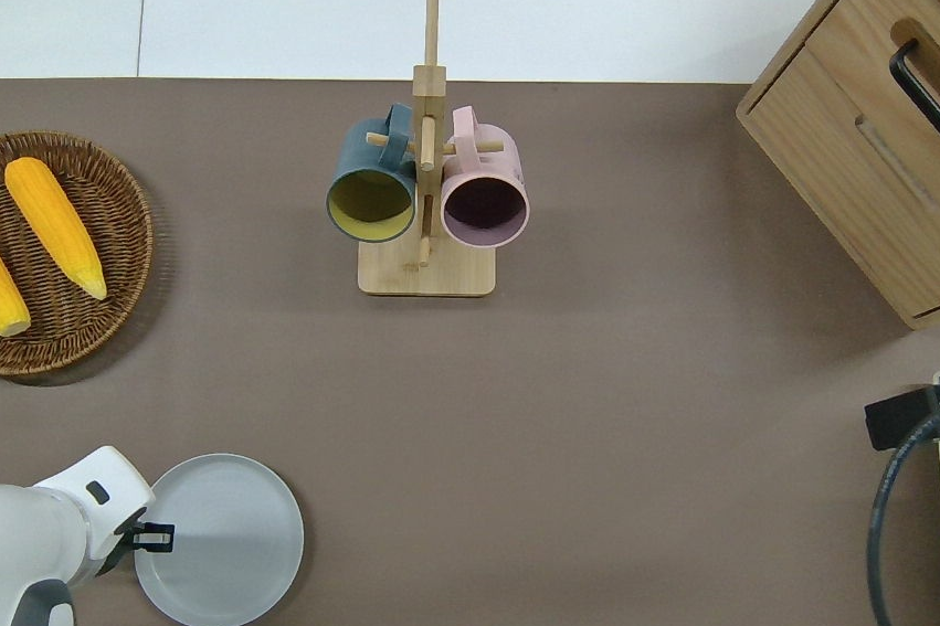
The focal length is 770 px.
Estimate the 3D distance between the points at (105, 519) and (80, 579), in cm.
5.2
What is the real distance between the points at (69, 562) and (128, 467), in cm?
9.0
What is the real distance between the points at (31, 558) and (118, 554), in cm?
16.3
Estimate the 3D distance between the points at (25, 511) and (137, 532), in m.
0.200
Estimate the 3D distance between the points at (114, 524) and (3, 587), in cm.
12.5
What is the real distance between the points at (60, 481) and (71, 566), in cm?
7.4
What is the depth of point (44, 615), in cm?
52.9
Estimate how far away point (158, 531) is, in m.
0.755
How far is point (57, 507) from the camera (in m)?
0.593
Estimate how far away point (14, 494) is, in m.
0.543
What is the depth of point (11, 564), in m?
0.511
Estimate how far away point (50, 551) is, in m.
0.554
